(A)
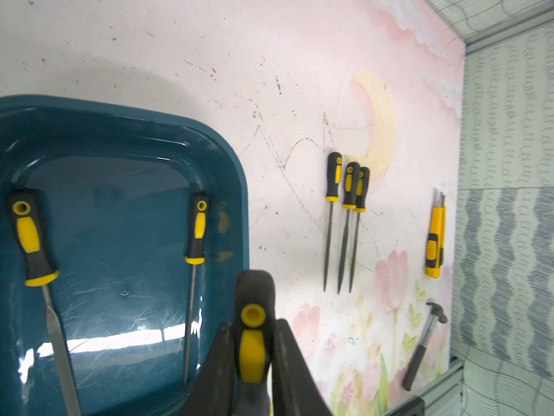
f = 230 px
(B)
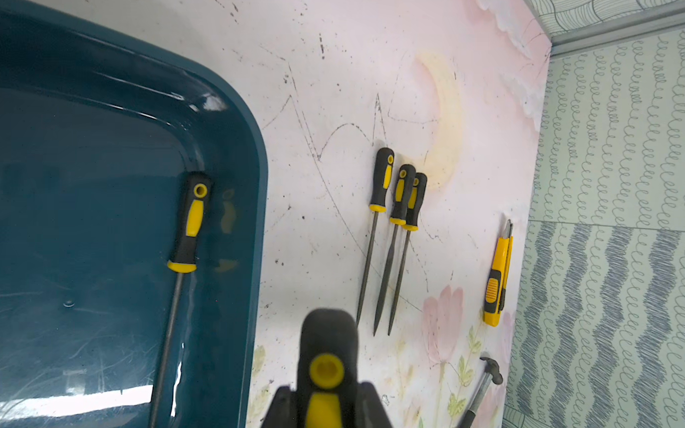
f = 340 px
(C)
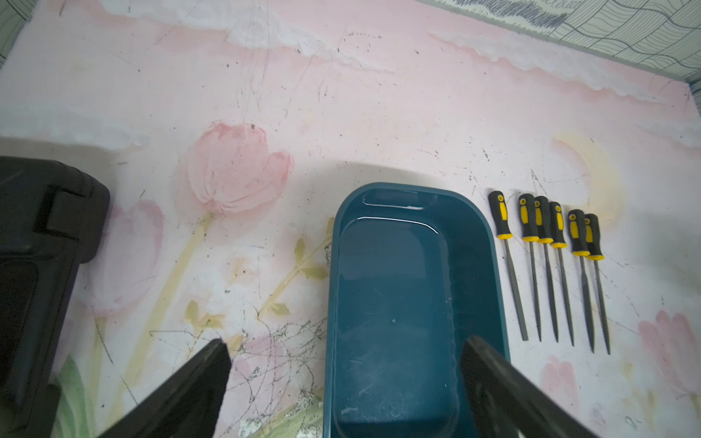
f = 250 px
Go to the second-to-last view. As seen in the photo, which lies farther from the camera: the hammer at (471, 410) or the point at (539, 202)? The point at (539, 202)
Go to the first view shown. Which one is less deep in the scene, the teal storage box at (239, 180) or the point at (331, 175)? The teal storage box at (239, 180)
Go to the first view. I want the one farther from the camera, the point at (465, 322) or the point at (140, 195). The point at (465, 322)
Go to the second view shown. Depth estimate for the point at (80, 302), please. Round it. About 18 cm
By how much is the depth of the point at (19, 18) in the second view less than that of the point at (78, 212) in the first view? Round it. 5 cm
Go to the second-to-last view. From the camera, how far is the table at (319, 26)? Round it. About 29 cm
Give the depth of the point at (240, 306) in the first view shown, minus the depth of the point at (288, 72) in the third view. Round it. -25 cm
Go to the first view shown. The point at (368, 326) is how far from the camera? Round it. About 40 cm
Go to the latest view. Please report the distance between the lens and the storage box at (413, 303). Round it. About 28 cm
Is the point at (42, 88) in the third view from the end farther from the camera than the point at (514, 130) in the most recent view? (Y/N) N
